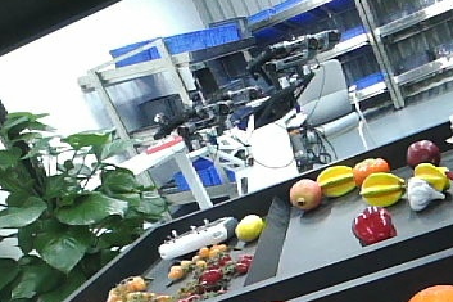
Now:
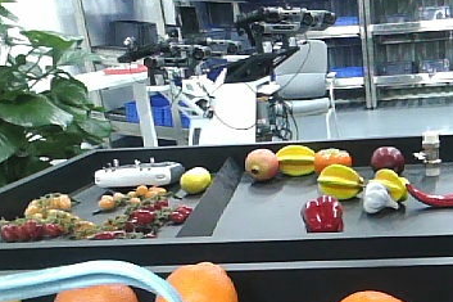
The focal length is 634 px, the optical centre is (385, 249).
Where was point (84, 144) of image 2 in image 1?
[145, 224]
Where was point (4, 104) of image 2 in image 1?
[65, 210]
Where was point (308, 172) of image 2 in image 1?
[351, 189]
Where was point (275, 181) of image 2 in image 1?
[322, 207]
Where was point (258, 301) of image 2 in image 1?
out of view
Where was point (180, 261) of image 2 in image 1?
out of view
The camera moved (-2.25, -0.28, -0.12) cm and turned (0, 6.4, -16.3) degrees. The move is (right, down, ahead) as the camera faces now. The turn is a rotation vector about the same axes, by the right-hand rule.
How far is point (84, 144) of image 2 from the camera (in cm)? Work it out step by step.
Match in image 1: (145, 224)
Lens distortion: small
With the camera's turn undone = (145, 224) rotated by (0, -6.4, 16.3) degrees = (79, 143)
Parallax in x = 79 - 84 = -5 px, too small to triangulate
Depth by eye ~ 248.6 cm
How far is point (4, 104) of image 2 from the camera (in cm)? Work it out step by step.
Match in image 1: (65, 210)
Lens distortion: small
With the camera's turn undone = (65, 210) rotated by (0, -6.4, 16.3) degrees = (-2, 103)
Parallax in x = -2 - 4 = -6 px, too small to triangulate
Depth by eye ~ 214.1 cm
